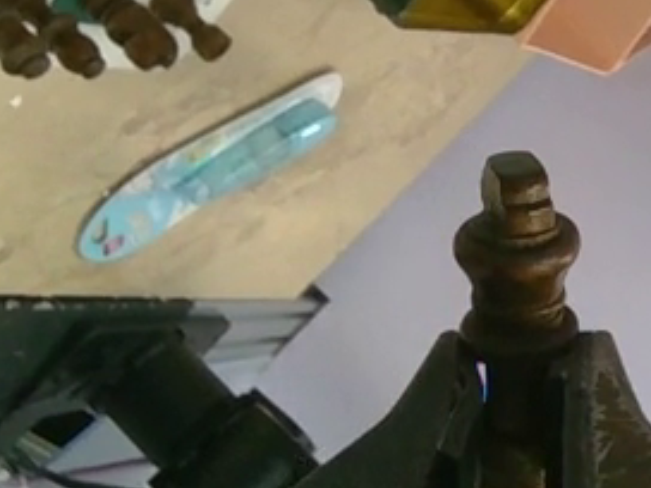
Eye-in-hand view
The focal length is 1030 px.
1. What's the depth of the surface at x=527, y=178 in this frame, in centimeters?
About 13.0 cm from the camera.
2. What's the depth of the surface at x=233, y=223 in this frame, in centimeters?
About 67.2 cm from the camera.
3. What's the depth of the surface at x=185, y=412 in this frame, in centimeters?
About 67.6 cm from the camera.
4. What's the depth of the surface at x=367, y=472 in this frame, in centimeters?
About 9.2 cm from the camera.
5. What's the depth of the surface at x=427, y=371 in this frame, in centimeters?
About 11.9 cm from the camera.
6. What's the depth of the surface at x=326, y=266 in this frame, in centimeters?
About 98.1 cm from the camera.
